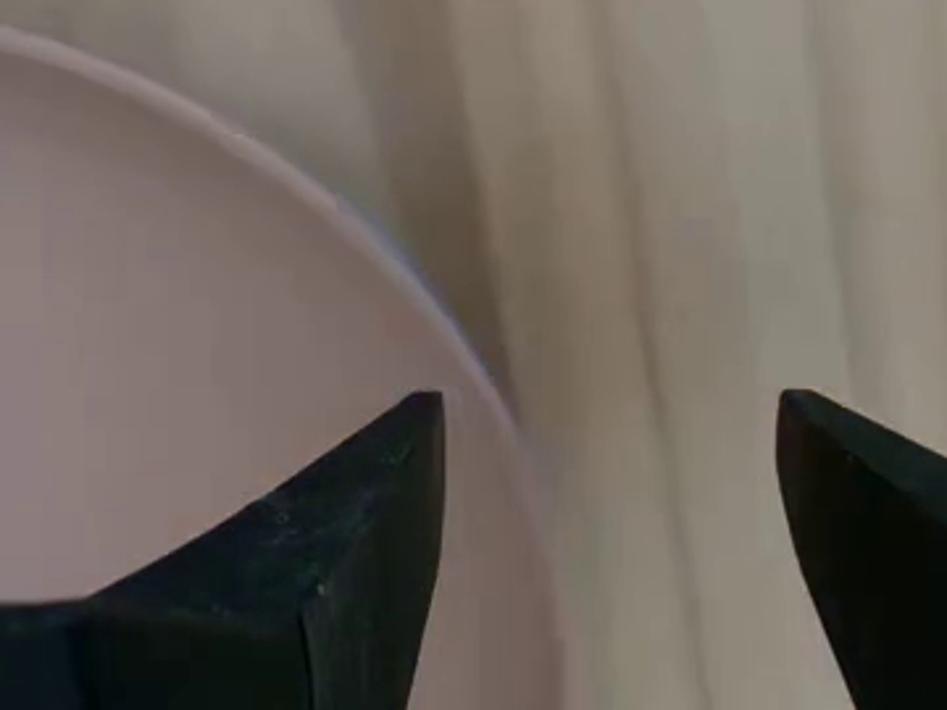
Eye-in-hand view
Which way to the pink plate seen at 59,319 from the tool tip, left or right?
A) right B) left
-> B
